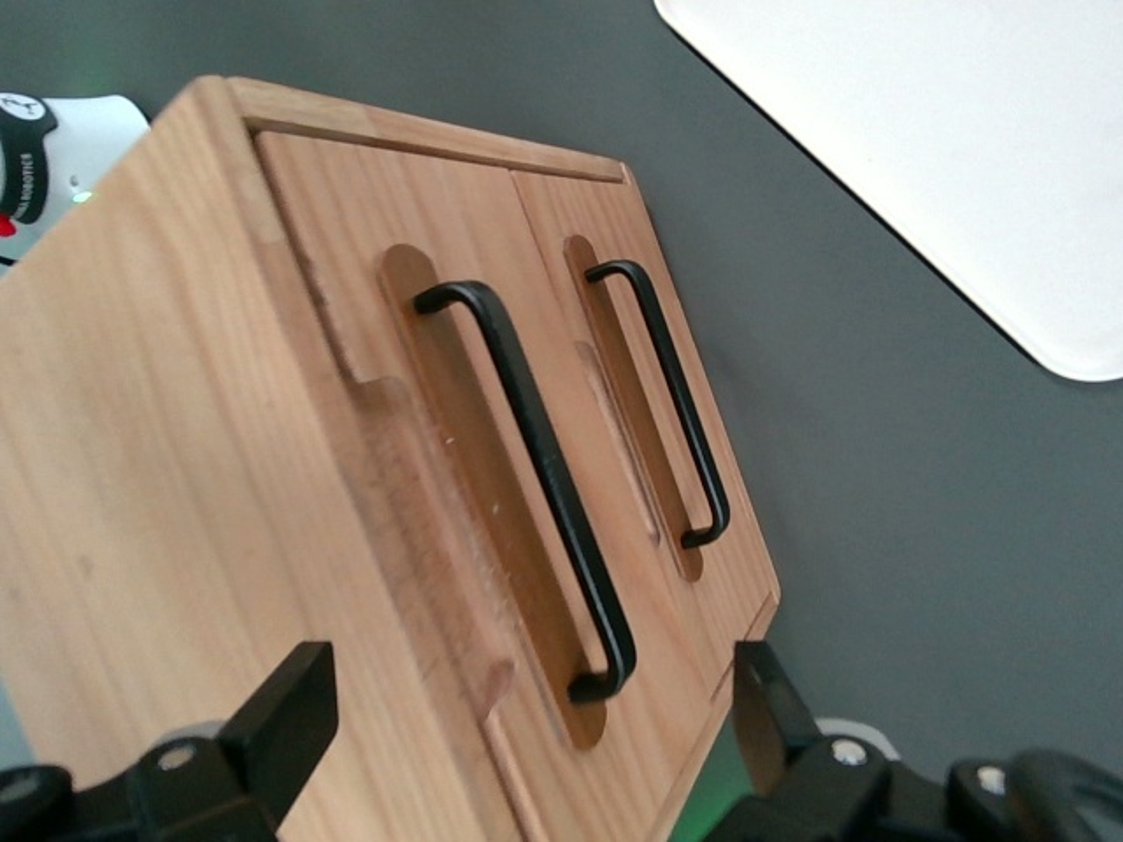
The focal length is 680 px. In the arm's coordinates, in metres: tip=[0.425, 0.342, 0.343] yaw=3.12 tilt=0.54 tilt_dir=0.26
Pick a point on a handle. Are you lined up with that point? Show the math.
Handle: pixel (593, 685)
Where the gripper would land: (822, 372)
Error right in the image ≈ -0.029 m
Error up in the image ≈ -0.075 m
Image right, in the arm's axes = (cos(yaw), sin(yaw)) = (cos(3.12), sin(3.12)) = (-1.000, 0.022)
Image up, in the arm's axes = (-sin(yaw), cos(yaw)) = (-0.022, -1.000)
Move = error right · image right + error up · image up = -0.029 · (-1.000, 0.022) + (-0.075) · (-0.022, -1.000) = (0.031, 0.074) m
New position = tip + move = (0.425, 0.342) + (0.031, 0.074) = (0.456, 0.416) m
Length of the move = √(0.031² + 0.074²) = 0.080 m
Lined up (within 0.02 m)? 0.080 ≥ 0.02, so no
